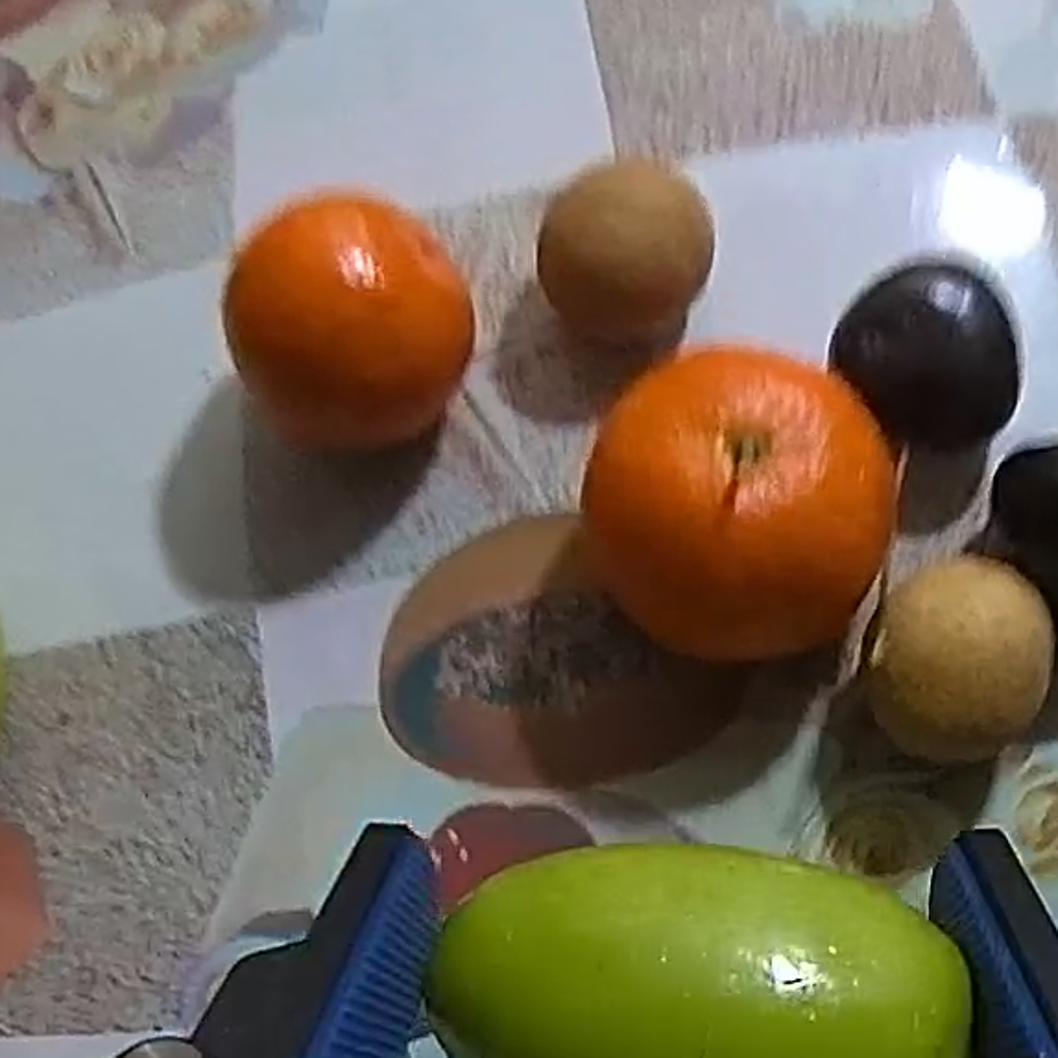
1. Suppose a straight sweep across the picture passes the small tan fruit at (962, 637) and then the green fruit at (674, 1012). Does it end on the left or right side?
left
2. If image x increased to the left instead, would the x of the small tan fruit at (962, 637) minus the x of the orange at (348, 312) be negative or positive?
negative
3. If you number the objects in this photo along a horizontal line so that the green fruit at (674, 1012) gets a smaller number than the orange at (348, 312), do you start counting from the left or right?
right
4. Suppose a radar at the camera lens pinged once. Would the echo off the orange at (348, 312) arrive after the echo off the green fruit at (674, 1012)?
yes
